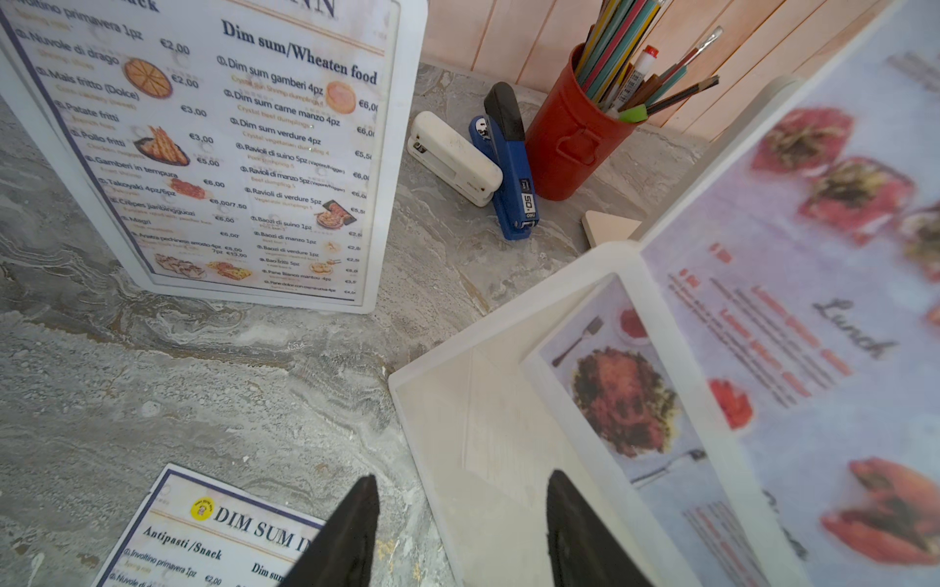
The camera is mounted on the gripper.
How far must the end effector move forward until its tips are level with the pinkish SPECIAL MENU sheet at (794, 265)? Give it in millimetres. Around 20 millimetres to go.
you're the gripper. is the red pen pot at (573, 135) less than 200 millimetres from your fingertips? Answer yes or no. no
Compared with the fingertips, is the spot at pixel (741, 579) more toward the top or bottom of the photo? The spot at pixel (741, 579) is closer to the bottom edge than the fingertips.
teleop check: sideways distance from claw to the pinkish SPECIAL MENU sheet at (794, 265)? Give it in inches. 4 inches right, more or less.
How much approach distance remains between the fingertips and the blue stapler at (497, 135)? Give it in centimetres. Estimated 32 centimetres.
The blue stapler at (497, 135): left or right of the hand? Right, no doubt.
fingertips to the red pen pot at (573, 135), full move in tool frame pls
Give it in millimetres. The gripper should go 107 millimetres right, 77 millimetres up and 286 millimetres forward.
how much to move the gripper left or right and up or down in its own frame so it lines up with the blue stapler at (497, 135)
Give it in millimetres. It's 38 millimetres right and 76 millimetres up.
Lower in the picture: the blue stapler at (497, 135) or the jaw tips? The jaw tips are lower in the picture.
